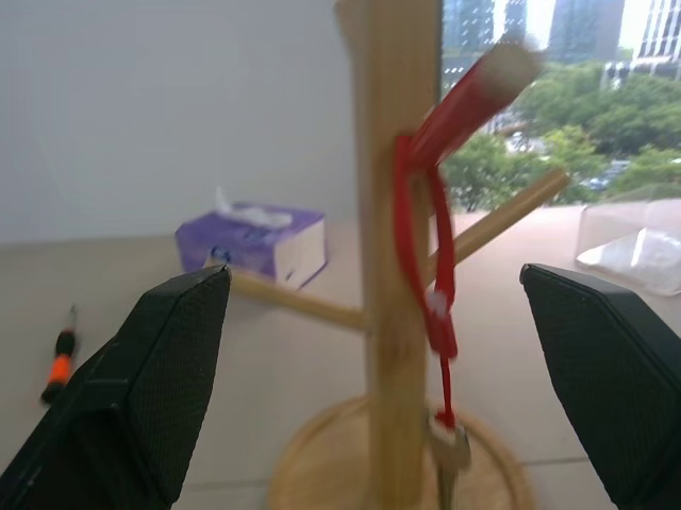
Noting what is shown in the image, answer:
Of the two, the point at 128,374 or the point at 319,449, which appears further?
the point at 319,449

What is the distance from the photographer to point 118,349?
6.5cm

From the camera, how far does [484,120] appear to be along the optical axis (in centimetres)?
10.0

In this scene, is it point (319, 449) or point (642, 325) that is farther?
point (319, 449)

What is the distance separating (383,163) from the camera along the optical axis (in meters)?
0.14

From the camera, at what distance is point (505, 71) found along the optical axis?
85 millimetres

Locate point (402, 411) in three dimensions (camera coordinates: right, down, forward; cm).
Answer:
(2.7, 6.8, 18.3)

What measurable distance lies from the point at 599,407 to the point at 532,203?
0.10 meters

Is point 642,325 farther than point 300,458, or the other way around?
point 300,458

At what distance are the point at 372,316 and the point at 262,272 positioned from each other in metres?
0.25

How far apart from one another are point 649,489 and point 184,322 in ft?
0.26

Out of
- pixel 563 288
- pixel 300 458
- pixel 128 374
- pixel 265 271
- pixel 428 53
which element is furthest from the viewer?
pixel 265 271

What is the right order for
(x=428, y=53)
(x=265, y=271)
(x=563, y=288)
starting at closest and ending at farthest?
(x=563, y=288), (x=428, y=53), (x=265, y=271)

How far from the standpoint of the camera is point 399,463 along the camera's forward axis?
195 mm

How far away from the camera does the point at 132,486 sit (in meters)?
0.06

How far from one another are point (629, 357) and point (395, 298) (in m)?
0.09

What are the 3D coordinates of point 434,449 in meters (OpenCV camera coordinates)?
(0.041, 0.086, 0.185)

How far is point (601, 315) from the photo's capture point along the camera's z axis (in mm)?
73

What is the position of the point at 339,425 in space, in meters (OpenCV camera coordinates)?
(-0.001, 0.107, 0.263)

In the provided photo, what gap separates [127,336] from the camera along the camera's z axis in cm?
6.8

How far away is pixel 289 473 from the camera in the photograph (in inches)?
9.09

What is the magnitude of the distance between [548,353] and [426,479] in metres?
0.15
